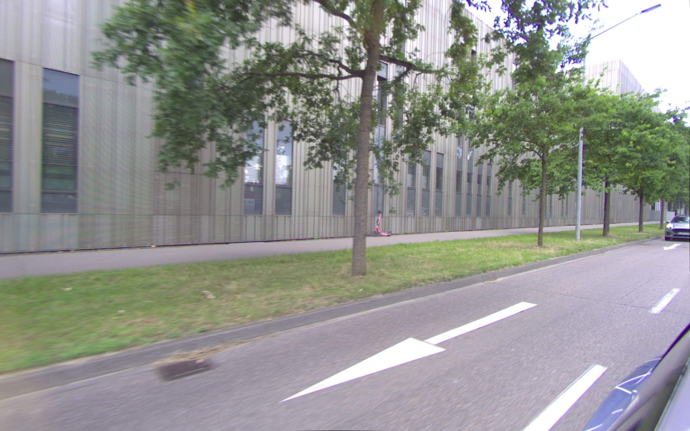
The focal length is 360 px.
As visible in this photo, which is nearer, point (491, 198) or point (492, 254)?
point (492, 254)

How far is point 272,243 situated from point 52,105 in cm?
741

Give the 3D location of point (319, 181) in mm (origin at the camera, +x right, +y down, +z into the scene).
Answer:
(-910, -1237, 15280)

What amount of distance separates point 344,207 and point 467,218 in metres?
10.7

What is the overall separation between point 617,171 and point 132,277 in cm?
2479

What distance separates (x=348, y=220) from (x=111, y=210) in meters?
9.31

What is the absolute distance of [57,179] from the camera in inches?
383

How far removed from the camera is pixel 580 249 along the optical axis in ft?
42.1

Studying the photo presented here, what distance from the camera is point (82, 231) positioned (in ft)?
32.5

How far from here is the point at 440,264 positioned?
9012mm

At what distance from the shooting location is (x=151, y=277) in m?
7.06

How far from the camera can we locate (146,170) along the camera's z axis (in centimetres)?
1084

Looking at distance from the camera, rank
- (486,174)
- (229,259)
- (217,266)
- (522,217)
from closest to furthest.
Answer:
1. (217,266)
2. (229,259)
3. (486,174)
4. (522,217)

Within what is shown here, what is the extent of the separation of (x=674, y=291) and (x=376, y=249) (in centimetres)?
729

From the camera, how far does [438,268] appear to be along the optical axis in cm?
840

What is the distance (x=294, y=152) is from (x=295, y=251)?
4.76 meters

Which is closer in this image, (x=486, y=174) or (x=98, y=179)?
(x=98, y=179)

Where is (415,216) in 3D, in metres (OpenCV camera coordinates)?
(4.11, 0.25, 19.53)

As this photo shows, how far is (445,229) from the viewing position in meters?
21.5

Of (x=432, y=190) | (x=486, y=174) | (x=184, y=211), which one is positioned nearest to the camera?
(x=184, y=211)

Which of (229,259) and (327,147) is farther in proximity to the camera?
(327,147)

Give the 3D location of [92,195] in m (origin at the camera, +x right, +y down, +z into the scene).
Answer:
(-6.95, -0.43, 10.00)

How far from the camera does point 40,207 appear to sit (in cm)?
932
